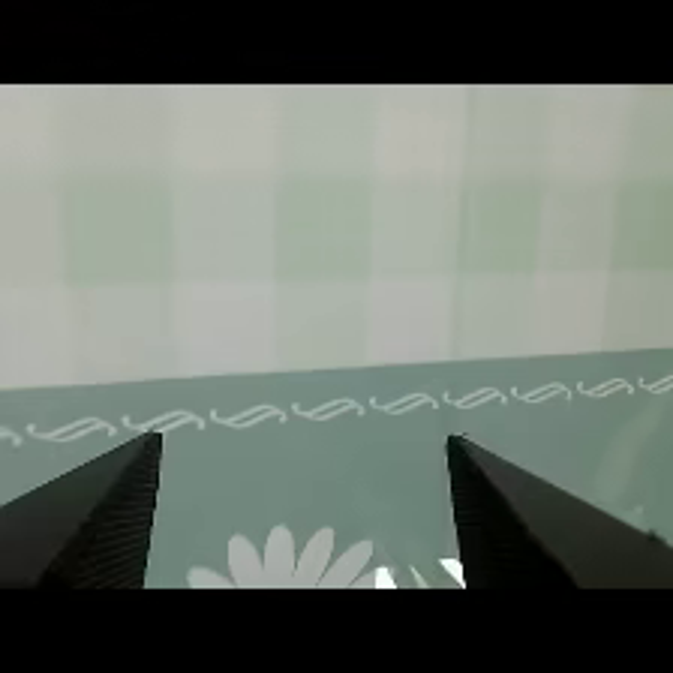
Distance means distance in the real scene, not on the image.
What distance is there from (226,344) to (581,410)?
0.177 metres

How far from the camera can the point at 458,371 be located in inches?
12.68

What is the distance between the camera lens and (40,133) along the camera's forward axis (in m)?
0.246

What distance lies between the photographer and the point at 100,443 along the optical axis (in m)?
0.284

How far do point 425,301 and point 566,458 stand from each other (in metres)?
0.115

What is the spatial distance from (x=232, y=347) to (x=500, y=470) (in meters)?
0.196

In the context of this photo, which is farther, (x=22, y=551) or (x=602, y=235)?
(x=602, y=235)

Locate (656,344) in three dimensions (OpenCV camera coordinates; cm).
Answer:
(16.6, -0.2, 34.9)

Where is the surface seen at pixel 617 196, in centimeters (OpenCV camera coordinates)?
(13.4, -6.7, 31.7)

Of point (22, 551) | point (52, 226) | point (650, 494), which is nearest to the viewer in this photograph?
point (22, 551)

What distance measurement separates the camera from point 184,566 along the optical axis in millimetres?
308

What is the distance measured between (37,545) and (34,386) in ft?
0.676

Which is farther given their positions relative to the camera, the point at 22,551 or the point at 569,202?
the point at 569,202

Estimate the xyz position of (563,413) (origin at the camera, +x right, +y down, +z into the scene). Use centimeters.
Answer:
(11.9, 3.1, 34.5)

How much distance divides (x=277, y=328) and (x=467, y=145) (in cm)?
10.6

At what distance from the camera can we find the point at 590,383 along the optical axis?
34.5 cm

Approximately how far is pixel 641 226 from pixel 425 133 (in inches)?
4.58

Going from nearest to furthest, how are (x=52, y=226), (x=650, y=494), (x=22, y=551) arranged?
(x=22, y=551) < (x=52, y=226) < (x=650, y=494)

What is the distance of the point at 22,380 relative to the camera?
269 millimetres

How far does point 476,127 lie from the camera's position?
0.288 meters

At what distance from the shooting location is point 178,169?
262mm

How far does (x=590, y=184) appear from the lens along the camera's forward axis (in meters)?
0.312
